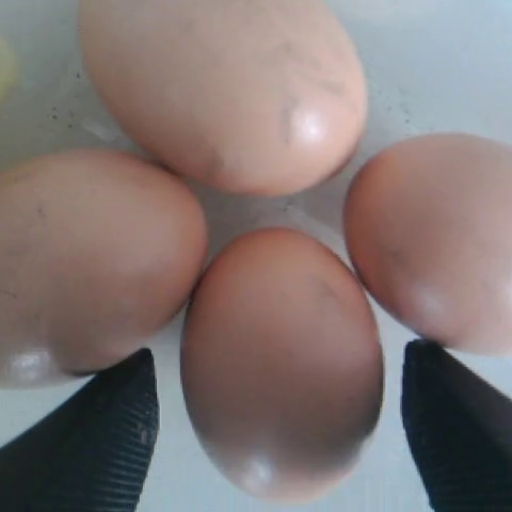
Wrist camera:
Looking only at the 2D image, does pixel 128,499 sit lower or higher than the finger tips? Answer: lower
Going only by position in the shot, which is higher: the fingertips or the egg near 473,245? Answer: the egg near 473,245
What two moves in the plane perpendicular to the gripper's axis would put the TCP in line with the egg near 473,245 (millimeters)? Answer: right: 37 mm / up: 37 mm
